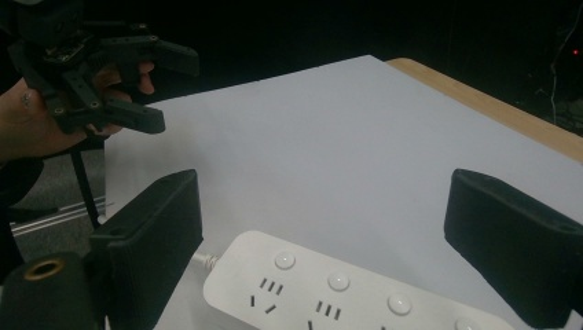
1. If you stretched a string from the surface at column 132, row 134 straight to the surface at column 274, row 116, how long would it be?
The 3D distance between the surface at column 132, row 134 and the surface at column 274, row 116 comes to 19.9 centimetres.
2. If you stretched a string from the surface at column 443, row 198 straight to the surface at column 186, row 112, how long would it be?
The 3D distance between the surface at column 443, row 198 and the surface at column 186, row 112 comes to 36.9 centimetres.
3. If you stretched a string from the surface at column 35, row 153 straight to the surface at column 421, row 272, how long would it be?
The 3D distance between the surface at column 35, row 153 and the surface at column 421, row 272 comes to 38.6 centimetres.
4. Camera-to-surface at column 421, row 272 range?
The camera sees the surface at column 421, row 272 at a depth of 24.8 centimetres.
